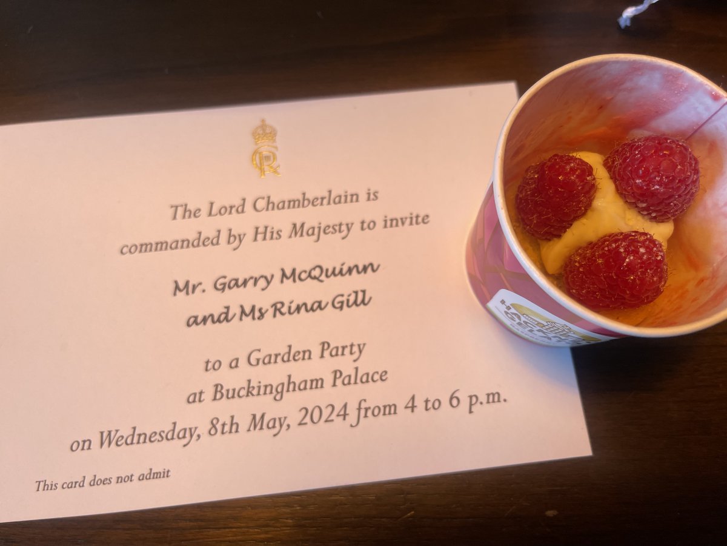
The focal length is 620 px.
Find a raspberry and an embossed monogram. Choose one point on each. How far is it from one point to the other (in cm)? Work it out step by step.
Raspberry: pixel (617, 270), depth ≈ 15.1 cm
Embossed monogram: pixel (265, 150), depth ≈ 21.4 cm
Difference in the image plane ≈ 10.5 cm
Depth difference = 21.4 − 15.1 = 6.3 cm
Total distance = √(difference in the image plane² + depth difference²) = √(10.5² + 6.3²) = 12.2 cm
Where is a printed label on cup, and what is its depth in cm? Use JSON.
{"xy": [537, 323], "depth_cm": 16.8}
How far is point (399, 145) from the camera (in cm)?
21.5
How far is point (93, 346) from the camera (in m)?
0.196
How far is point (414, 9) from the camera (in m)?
0.226
